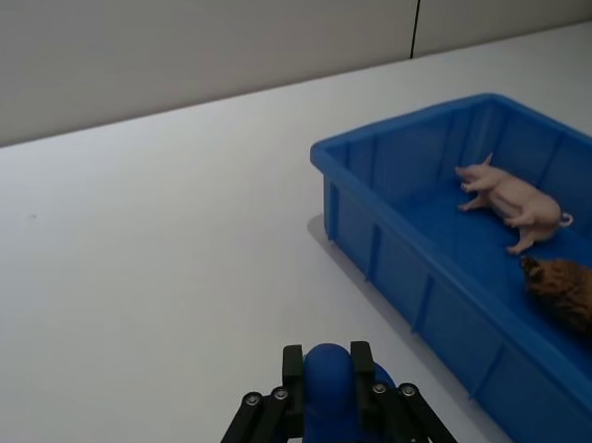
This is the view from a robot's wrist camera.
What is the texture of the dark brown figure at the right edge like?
Rough and shaggy, like fur

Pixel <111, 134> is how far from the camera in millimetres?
412

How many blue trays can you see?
One

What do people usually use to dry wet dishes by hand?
A dish towel

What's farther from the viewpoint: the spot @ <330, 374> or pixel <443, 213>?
pixel <443, 213>

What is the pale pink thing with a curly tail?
A toy pig

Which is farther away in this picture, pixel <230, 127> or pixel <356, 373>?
pixel <230, 127>

